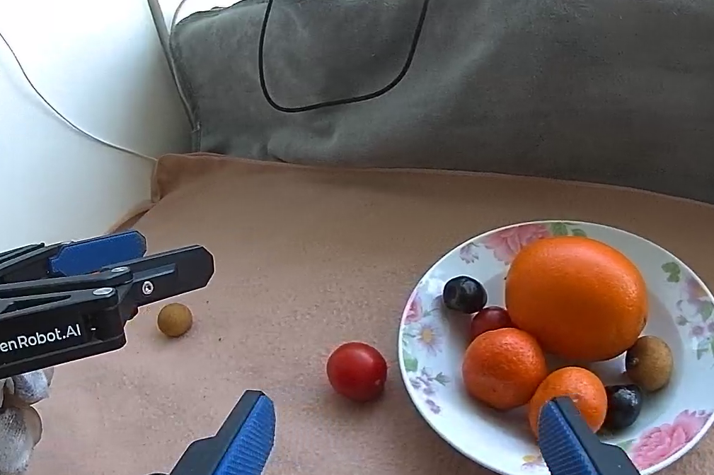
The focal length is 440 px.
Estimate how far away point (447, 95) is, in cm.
30.7
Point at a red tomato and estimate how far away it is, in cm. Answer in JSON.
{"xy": [358, 368], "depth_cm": 22.5}
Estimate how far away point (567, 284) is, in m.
0.19
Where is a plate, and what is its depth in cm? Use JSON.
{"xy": [684, 314], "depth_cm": 20.9}
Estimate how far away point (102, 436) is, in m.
0.23
